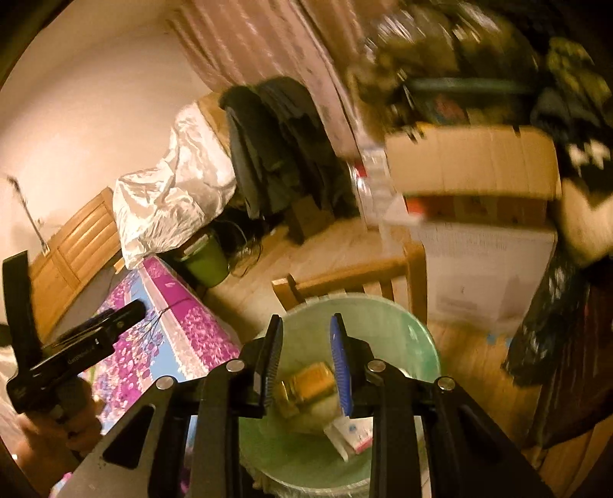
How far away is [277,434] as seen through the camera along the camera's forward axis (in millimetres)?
261

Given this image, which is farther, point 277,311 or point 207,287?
point 207,287

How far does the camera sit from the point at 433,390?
2.47 inches

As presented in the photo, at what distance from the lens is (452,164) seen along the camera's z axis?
36.4 cm

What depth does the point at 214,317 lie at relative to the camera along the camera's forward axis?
47.9 centimetres

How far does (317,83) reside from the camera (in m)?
0.91

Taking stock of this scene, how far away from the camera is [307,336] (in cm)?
34.0

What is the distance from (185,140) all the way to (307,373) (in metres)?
1.81

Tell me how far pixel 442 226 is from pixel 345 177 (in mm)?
943

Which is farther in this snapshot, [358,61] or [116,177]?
[116,177]

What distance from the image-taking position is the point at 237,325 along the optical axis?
1176 mm

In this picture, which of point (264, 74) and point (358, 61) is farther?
point (264, 74)

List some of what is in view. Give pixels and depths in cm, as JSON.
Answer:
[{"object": "brown carton", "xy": [312, 381], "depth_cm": 33.0}, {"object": "white-and-pink box", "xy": [354, 435], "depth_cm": 24.2}]

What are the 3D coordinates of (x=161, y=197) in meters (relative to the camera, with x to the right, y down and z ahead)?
(-0.942, -0.410, 1.291)

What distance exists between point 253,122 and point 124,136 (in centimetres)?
149.4

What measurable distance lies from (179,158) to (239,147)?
790mm

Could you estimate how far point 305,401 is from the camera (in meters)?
0.31

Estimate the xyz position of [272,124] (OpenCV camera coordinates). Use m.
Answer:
(-0.163, -0.664, 1.004)
